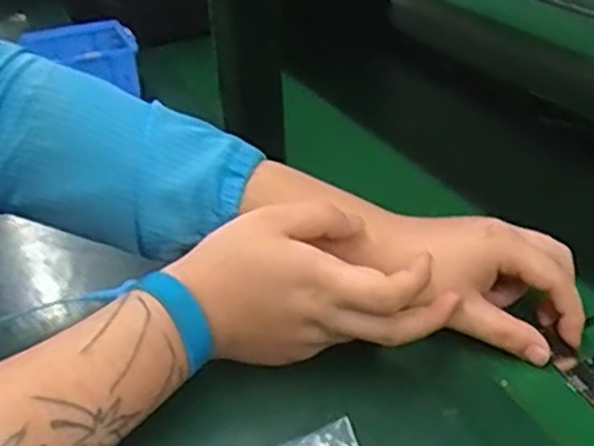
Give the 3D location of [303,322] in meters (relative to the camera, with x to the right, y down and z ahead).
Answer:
(0.004, 0.062, 0.473)

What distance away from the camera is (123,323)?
44.3cm

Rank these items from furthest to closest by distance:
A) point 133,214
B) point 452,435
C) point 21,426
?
point 133,214 > point 452,435 > point 21,426

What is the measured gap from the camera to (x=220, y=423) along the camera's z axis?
472 mm

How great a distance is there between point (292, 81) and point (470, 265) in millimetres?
376

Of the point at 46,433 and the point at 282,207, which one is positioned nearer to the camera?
the point at 46,433

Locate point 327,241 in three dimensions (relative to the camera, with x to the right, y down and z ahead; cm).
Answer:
(2.0, 1.2, 49.3)

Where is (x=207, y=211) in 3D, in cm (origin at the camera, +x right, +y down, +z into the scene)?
(-6.2, -0.8, 53.2)

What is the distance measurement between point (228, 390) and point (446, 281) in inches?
6.10

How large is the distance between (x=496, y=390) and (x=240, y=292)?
17.1 centimetres

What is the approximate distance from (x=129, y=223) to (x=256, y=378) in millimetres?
155

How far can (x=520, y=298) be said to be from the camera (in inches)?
21.64

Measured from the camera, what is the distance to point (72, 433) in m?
0.408

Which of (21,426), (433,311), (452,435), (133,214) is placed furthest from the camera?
(133,214)

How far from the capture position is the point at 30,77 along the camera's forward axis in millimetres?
560

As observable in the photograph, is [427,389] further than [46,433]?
Yes

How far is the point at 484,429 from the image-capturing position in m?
0.441

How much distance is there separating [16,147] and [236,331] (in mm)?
215

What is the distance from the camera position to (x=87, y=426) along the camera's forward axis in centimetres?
41.5

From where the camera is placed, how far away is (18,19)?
6.824 ft

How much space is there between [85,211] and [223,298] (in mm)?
156

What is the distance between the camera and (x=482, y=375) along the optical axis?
481mm
